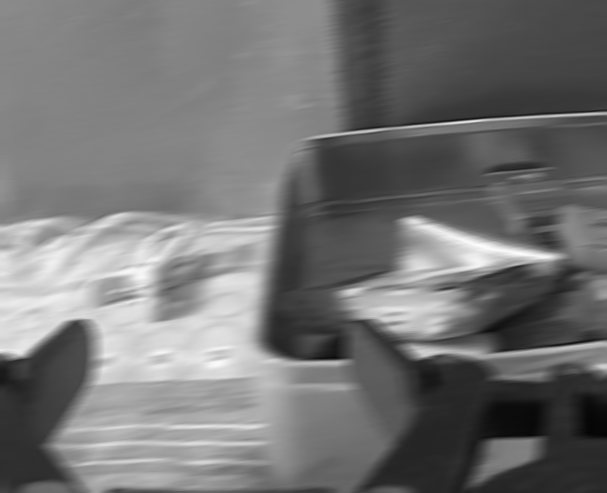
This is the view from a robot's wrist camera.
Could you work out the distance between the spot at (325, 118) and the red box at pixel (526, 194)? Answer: 17.5 cm
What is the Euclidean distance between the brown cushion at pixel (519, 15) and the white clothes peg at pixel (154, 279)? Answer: 34.2 cm
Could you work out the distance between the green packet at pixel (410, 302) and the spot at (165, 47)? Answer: 31.7 cm
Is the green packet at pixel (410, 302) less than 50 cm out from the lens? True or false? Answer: True
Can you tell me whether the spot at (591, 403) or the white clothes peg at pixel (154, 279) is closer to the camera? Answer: The spot at (591, 403)
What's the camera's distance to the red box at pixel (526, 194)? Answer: 41.6 cm
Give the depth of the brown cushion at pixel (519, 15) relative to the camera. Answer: 41.0 cm
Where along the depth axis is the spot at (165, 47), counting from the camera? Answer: 44.8 cm
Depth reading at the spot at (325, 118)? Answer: 46.9 cm
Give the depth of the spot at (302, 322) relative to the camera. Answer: 27.0 cm
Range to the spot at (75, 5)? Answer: 43.0 cm
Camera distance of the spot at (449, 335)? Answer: 23.7 cm
